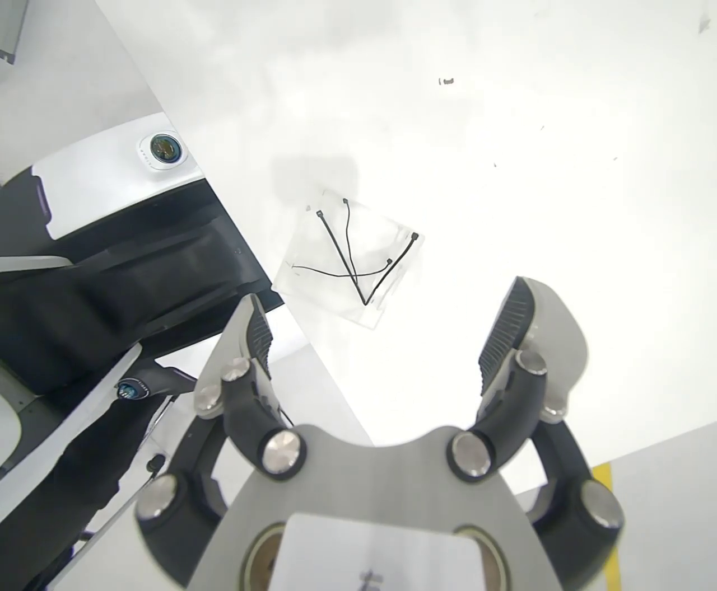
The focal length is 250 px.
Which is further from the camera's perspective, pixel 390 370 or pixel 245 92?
pixel 390 370

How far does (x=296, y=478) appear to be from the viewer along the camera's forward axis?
5.4 centimetres

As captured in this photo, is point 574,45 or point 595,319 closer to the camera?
point 574,45

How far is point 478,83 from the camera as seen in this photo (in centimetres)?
20.1

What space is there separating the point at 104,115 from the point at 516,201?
3.763 ft

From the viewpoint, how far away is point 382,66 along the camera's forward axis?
193 mm

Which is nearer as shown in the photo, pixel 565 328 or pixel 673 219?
pixel 565 328

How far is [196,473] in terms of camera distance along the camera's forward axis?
0.223 feet

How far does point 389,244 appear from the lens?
23.7 centimetres

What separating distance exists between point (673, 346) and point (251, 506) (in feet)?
1.465

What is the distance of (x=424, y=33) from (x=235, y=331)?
24.2 centimetres

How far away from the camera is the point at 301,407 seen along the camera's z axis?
3.664 ft

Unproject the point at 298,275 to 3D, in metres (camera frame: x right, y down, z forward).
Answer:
(-0.078, -0.001, 0.240)

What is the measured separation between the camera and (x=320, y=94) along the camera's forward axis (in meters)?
0.196

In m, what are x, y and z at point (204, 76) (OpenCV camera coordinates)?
(-0.131, -0.149, 0.187)

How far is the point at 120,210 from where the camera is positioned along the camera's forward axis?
482 mm

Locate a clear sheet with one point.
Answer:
(375, 234)

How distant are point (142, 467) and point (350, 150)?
1.653 metres
